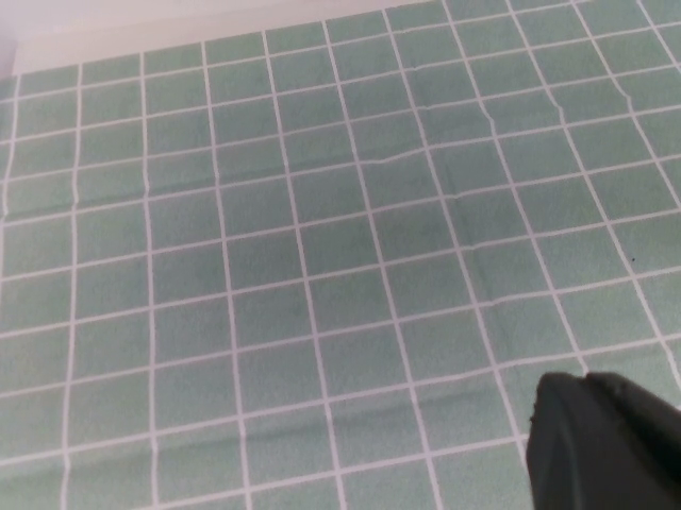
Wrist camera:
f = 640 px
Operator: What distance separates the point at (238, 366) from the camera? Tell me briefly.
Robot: I'd say 416 mm.
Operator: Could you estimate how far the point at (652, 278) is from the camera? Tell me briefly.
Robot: I'd say 437 mm.
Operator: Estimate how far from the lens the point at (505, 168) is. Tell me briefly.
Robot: About 498 mm from the camera.
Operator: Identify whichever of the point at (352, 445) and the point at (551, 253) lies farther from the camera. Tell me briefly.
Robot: The point at (551, 253), I'd say.
